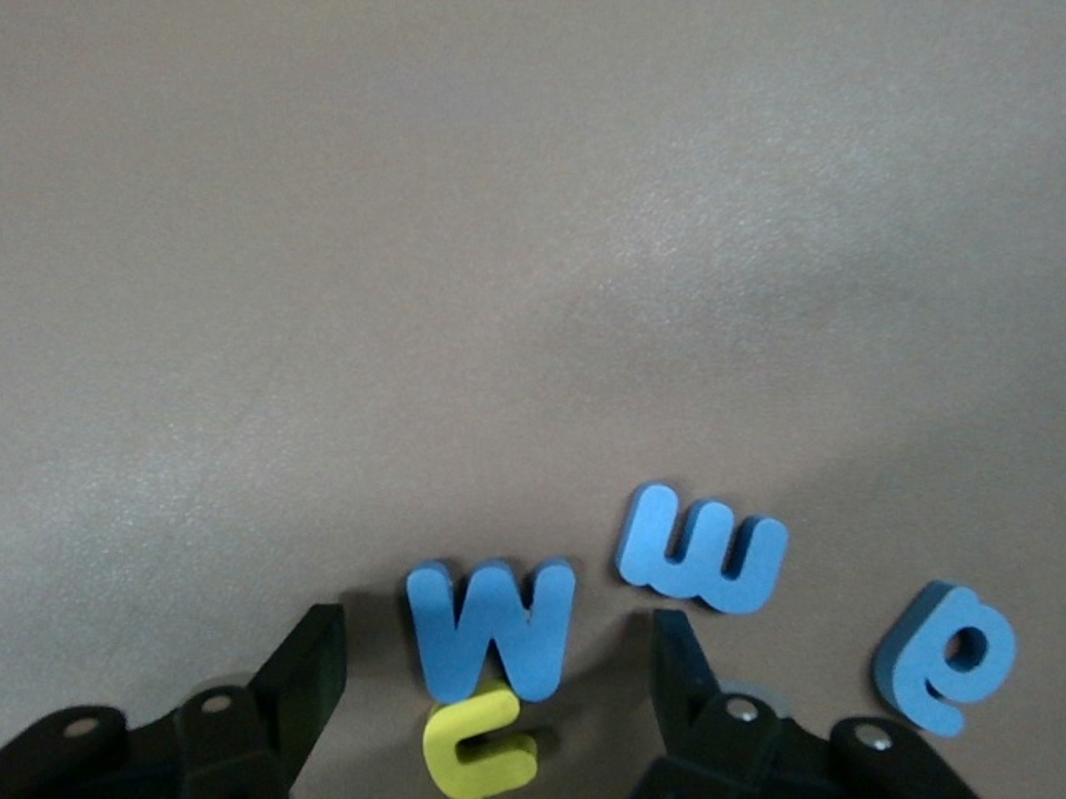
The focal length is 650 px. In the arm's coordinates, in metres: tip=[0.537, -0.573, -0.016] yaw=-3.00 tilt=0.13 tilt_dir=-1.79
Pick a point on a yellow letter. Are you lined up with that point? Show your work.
Yellow letter: at (443, 744)
Spot straight below the gripper: (497, 650)
Gap right in the picture ≈ -0.012 m
Gap up in the picture ≈ -0.016 m
Picture right, in the arm's axes = (cos(yaw), sin(yaw)) = (cos(-3.00), sin(-3.00)) = (-0.990, -0.141)
Picture up, in the arm's axes = (-sin(yaw), cos(yaw)) = (0.141, -0.990)
Move = gap right × picture right + gap up × picture up = -0.012 × (-0.990, -0.141) + (-0.016) × (0.141, -0.990) = (0.010, 0.018) m
Target = tip + move = (0.537, -0.573) + (0.010, 0.018) = (0.547, -0.555) m
Length of the move = √(0.010² + 0.018²) = 0.021 m
Lined up (within 0.02 m)? 0.021 ≥ 0.02, so no
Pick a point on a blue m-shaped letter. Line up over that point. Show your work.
Blue m-shaped letter: at (703, 551)
Spot straight below the gripper: (497, 650)
Gap right in the picture ≈ 0.049 m
Gap up in the picture ≈ 0.027 m
Picture right, in the arm's axes = (cos(yaw), sin(yaw)) = (cos(-3.00), sin(-3.00)) = (-0.990, -0.141)
Picture up, in the arm's axes = (-sin(yaw), cos(yaw)) = (0.141, -0.990)
Move = gap right × picture right + gap up × picture up = 0.049 × (-0.990, -0.141) + 0.027 × (0.141, -0.990) = (-0.045, -0.034) m
Target = tip + move = (0.537, -0.573) + (-0.045, -0.034) = (0.492, -0.607) m
Length of the move = √((-0.045)² + (-0.034)²) = 0.056 m
Lined up already (within 0.02 m)? 0.056 ≥ 0.02, so no
